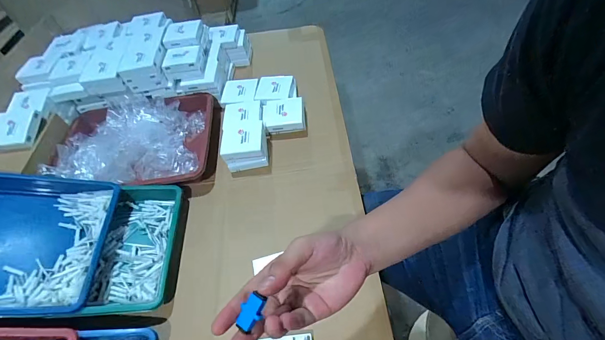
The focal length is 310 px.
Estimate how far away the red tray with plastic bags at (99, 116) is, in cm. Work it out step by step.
Opposite edges: (64, 141), (214, 117)
Real size ≈ 34.9 cm
Apparent size = √((214 − 64)² + (141 − 117)²) = 152 px
Depth = focal length × real size ÷ apparent size = 310 × 34.9 ÷ 152 = 71.2 cm
